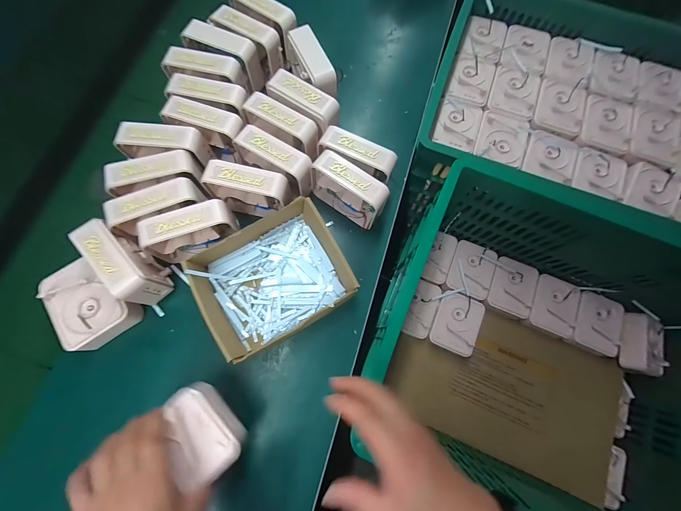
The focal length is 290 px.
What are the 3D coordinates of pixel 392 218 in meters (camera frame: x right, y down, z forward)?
(0.096, -0.069, 0.530)

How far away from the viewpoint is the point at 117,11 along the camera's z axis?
64.9cm

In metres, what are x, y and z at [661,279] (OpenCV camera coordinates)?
(0.692, 0.051, 0.619)

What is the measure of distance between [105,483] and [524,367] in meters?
0.734

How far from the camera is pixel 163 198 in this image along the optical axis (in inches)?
16.29

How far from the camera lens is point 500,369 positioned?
0.643m

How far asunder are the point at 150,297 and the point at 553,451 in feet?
2.775

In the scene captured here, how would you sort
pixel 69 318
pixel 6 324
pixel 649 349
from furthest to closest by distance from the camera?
pixel 649 349
pixel 6 324
pixel 69 318

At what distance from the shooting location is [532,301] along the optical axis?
0.645 m

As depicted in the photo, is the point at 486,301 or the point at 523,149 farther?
the point at 486,301

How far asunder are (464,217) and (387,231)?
202mm

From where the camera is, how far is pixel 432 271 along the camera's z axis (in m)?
0.676

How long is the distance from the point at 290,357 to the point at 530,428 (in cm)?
55.5

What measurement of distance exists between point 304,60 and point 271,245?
1.045 feet

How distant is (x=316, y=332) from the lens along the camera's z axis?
0.484 meters

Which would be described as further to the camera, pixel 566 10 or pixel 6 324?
pixel 566 10

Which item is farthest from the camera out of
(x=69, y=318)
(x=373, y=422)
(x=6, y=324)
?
(x=6, y=324)

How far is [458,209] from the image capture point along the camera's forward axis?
0.599 m

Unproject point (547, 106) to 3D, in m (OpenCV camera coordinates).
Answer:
(0.432, -0.311, 0.601)

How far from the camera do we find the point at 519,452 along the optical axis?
0.613m

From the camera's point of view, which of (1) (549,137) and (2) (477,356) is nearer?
(1) (549,137)

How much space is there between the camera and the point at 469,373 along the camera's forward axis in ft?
2.130

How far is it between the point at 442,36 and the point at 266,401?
0.814m
